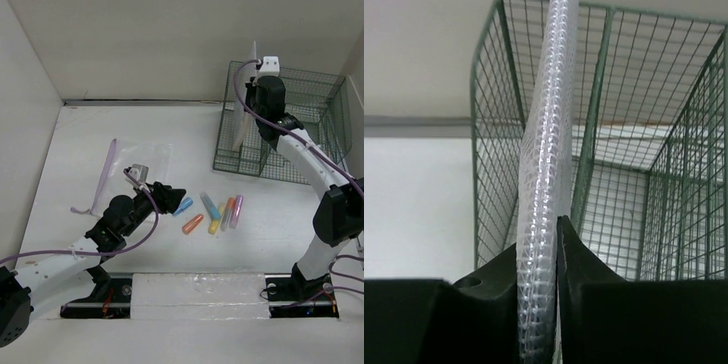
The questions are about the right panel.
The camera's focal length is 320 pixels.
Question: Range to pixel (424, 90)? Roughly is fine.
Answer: about 46 cm

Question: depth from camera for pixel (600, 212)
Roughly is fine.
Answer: about 43 cm

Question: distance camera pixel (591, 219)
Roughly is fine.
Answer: about 43 cm

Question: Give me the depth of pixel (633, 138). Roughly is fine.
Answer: about 48 cm

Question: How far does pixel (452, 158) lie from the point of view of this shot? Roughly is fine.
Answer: about 48 cm

